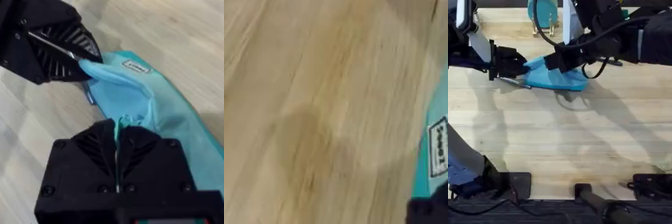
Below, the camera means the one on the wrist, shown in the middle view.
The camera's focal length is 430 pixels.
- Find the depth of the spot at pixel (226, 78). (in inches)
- About 13.2 in.
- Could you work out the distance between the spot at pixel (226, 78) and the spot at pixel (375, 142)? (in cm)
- About 12.3 cm.
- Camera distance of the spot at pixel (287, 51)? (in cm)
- About 34.2 cm.
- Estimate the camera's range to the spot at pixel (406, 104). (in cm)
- About 29.9 cm.
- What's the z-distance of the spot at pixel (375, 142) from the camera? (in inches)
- About 11.2 in.
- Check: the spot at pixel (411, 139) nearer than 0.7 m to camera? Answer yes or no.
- Yes.
